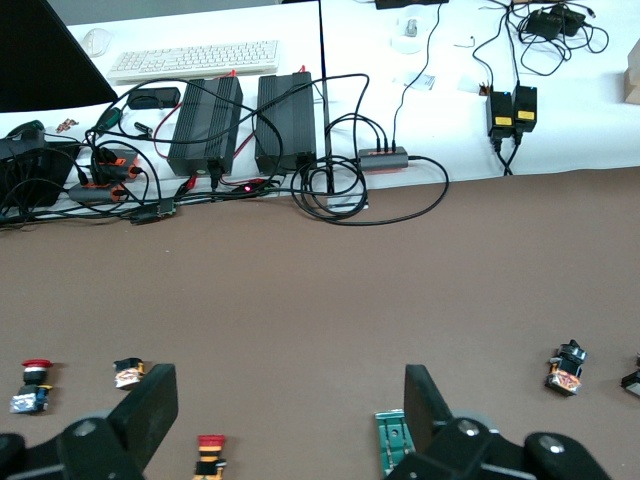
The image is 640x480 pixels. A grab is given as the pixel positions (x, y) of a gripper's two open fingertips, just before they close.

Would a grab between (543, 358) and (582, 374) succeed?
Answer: Yes

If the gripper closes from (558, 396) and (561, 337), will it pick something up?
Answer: Yes

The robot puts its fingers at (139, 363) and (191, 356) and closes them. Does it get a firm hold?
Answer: No

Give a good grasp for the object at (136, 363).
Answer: [[122, 397], [144, 354]]

